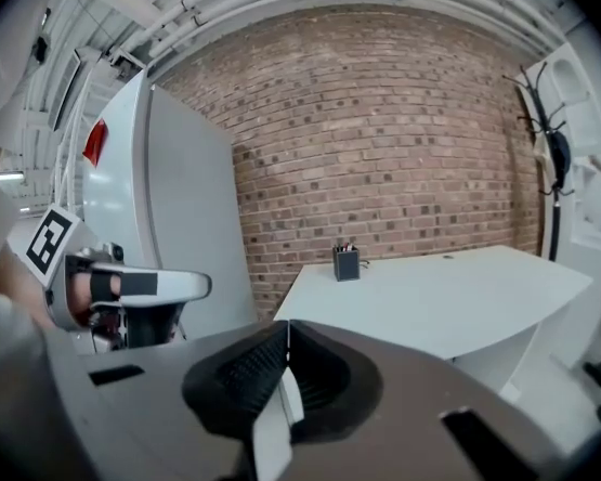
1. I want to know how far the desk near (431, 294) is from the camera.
452 mm
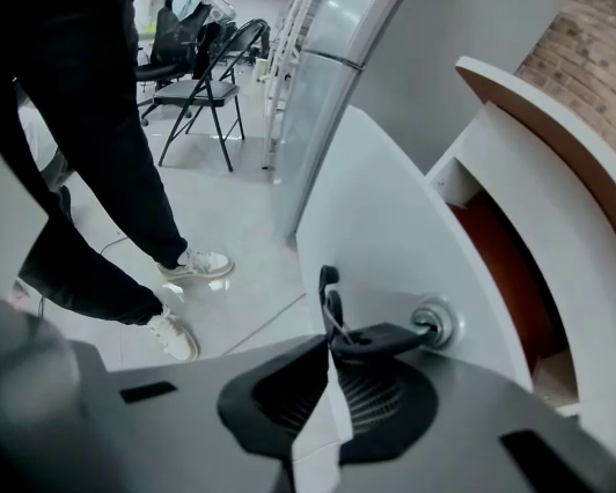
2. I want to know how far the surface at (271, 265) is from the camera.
730 mm
